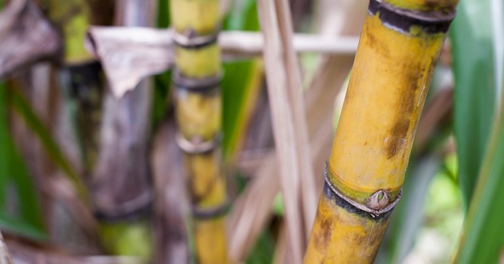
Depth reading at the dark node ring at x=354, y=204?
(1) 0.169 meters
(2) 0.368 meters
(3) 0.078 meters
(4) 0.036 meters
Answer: (2)
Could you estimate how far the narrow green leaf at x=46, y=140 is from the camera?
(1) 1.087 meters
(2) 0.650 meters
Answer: (2)
